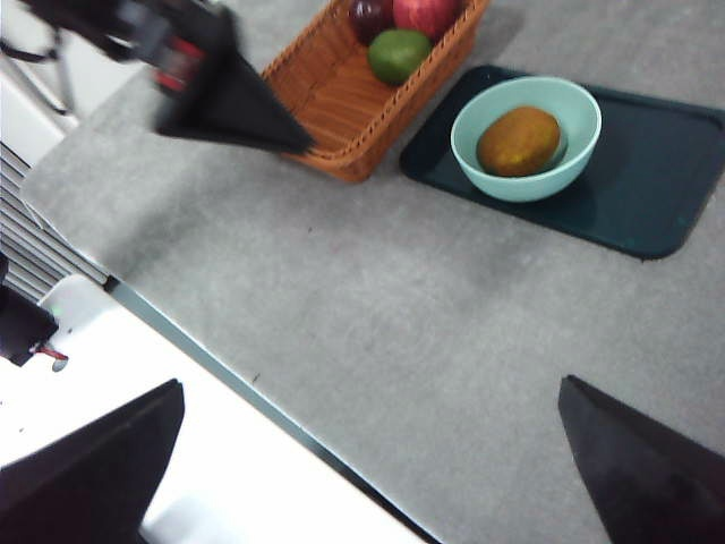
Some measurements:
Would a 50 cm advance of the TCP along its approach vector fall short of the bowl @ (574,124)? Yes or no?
No

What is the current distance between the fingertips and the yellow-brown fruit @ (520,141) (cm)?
Approx. 36.7 cm

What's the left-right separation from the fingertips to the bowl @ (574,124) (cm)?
Right by 17.7 cm

